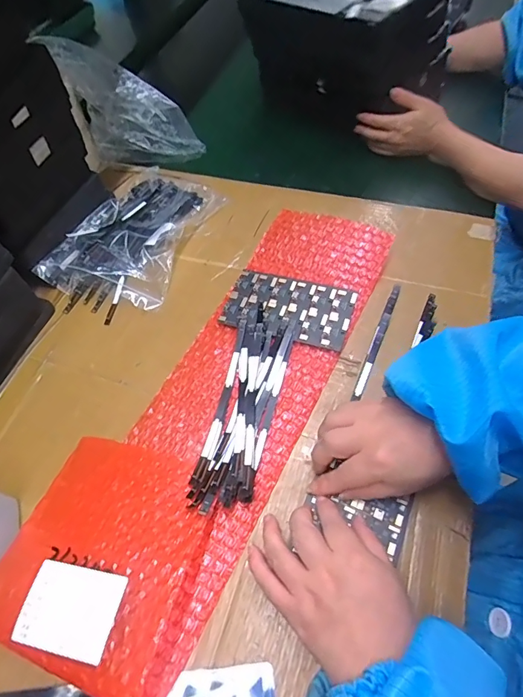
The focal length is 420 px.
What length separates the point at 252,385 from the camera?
0.401 m

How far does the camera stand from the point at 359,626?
25.4 centimetres

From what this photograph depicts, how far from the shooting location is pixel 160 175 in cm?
59.8

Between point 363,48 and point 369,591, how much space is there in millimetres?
615

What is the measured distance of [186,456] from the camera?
367 mm

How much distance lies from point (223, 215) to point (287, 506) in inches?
14.72

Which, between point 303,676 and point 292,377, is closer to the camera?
point 303,676

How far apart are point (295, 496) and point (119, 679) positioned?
0.167m

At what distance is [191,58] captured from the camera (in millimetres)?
1447

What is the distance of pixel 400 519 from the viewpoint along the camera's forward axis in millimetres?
332

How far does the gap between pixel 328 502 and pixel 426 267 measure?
0.285 m

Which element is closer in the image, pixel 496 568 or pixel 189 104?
pixel 496 568

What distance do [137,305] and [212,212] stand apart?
17.2 centimetres

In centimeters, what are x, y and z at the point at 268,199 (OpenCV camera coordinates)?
(0.9, -19.9, 55.8)

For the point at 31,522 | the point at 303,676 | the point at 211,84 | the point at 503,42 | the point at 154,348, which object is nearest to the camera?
the point at 303,676

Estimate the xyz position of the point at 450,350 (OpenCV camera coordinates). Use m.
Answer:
(0.149, 0.001, 0.330)

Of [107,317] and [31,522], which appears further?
[107,317]

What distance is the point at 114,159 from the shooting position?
63.9cm

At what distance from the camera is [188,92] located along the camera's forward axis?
1557 mm

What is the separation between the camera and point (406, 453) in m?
0.298

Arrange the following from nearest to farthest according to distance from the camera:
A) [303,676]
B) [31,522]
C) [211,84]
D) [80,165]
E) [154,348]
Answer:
[303,676] → [31,522] → [154,348] → [80,165] → [211,84]

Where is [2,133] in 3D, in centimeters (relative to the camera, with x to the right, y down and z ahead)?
(-25.1, -20.9, 40.6)

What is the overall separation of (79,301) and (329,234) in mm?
299
